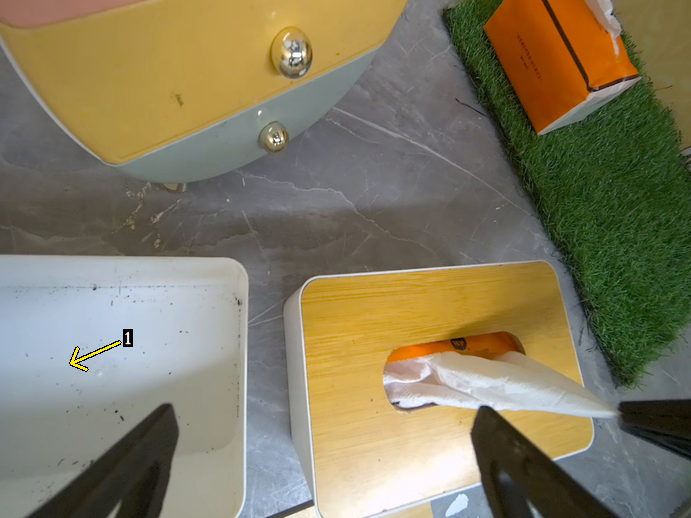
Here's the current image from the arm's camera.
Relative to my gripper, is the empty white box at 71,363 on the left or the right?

left

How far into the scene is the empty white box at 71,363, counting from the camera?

around 22.2 centimeters

